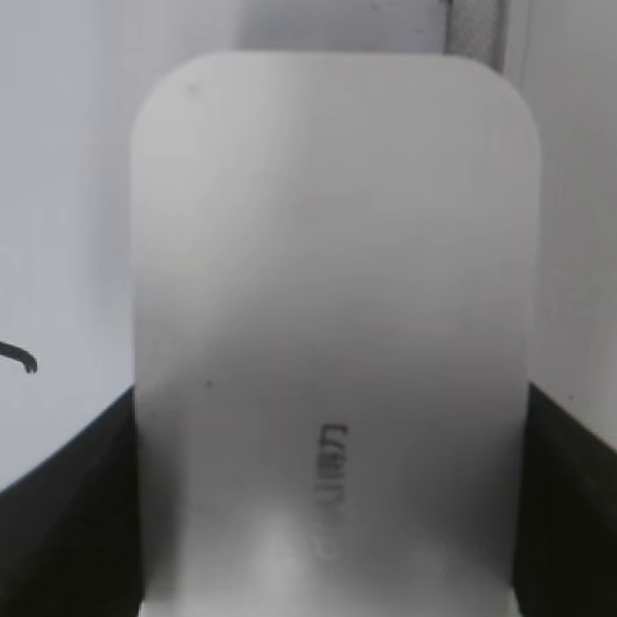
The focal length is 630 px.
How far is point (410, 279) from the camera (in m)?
0.096
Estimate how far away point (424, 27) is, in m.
0.143
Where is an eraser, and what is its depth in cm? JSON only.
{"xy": [330, 257], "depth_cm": 9.5}
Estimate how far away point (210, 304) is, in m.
0.096
